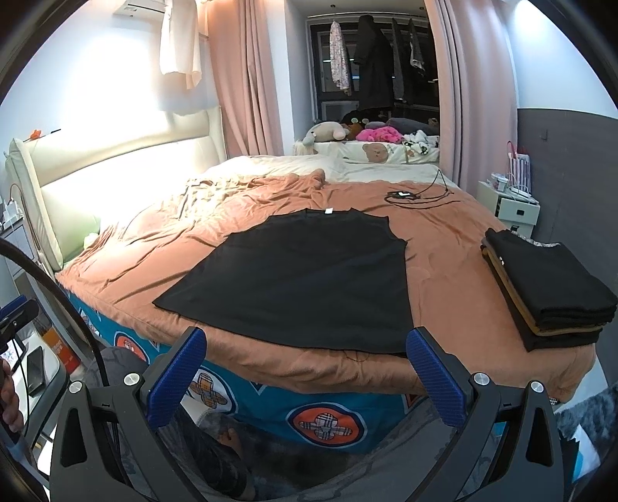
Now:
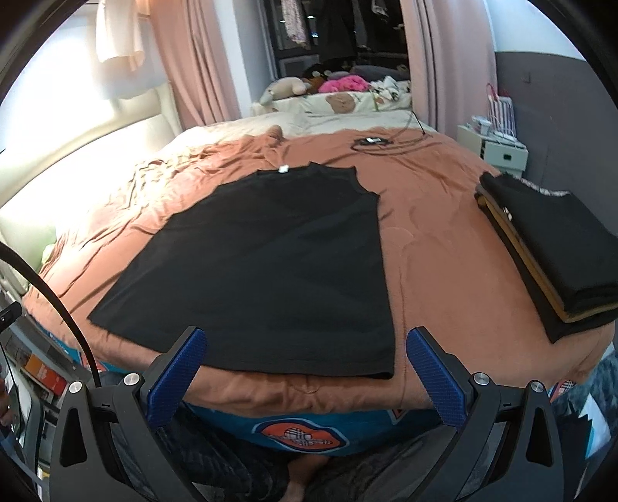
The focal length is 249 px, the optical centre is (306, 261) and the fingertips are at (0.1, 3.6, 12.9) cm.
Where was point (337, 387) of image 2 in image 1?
[375, 362]
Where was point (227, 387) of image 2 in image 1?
[296, 361]
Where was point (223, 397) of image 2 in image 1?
[290, 369]
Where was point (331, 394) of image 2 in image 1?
[371, 366]
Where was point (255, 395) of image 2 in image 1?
[318, 367]
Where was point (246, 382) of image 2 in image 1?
[312, 356]
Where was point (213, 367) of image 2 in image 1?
[286, 345]
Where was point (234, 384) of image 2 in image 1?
[302, 358]
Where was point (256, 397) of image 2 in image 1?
[318, 369]
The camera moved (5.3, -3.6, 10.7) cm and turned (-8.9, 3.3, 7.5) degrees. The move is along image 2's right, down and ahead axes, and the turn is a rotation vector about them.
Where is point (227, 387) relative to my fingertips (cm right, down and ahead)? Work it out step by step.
In image 1: (296, 361)
Lens distortion: too large to triangulate
Depth by eye ≈ 20.0 cm
Right of the camera ≈ -7.3 cm
Down from the camera ≈ 11.7 cm
From the fingertips = (right, down, depth) - fingertips = (-7.3, 11.7, 20.0) - (0.1, 3.6, 12.9) = (-7.4, 8.1, 7.1) cm
Between the fingers? no
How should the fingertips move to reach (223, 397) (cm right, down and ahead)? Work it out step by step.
In image 1: (290, 369)
Lens distortion: too large to triangulate
Depth by eye ≈ 19.8 cm
Right of the camera ≈ -7.8 cm
Down from the camera ≈ 12.7 cm
From the fingertips = (right, down, depth) - fingertips = (-7.8, 12.7, 19.8) - (0.1, 3.6, 12.9) = (-7.9, 9.1, 6.9) cm
Between the fingers? no
